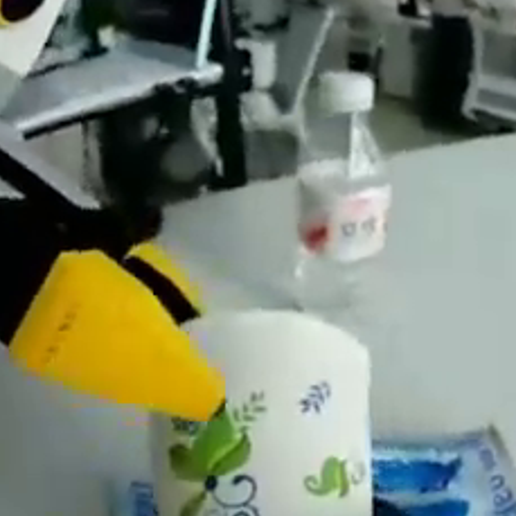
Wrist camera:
<question>Which way, right or left in the image, would the paper cup be shoved if the bottle at (343, 190) were pushed straight into it?</question>
<answer>left</answer>
<question>If depth keying removed only the more distant of the bottle at (343, 190) and the paper cup, would the paper cup disappear from the picture?</question>
<answer>no</answer>
<question>If this were one lens of a stereo pair, which would show the larger disparity between left and right images: the bottle at (343, 190) or the paper cup?</question>
<answer>the paper cup</answer>
<question>After the paper cup and the bottle at (343, 190) trade places, the paper cup ends up on which side of where it started in the image, left or right?</question>
<answer>right</answer>
